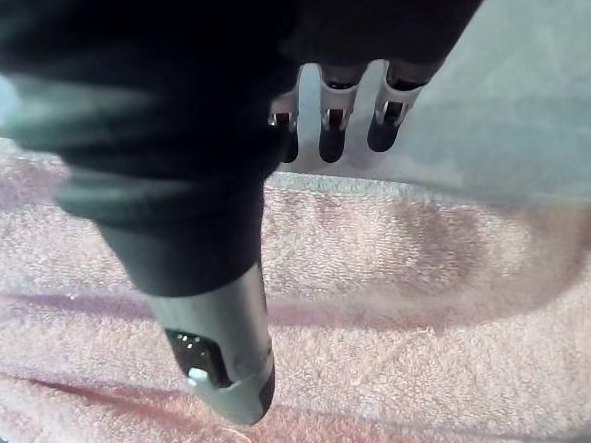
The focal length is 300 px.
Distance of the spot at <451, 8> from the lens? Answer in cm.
I'd estimate 7.2 centimetres.
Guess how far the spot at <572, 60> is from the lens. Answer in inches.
It's roughly 6.3 inches from the lens.
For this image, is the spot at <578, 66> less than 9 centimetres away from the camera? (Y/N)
N
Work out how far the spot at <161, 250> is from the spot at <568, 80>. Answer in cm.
21.3 centimetres or so.
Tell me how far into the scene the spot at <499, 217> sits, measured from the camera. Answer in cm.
Roughly 18.3 centimetres from the viewpoint.
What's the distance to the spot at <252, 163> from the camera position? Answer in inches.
Its depth is about 2.4 inches.
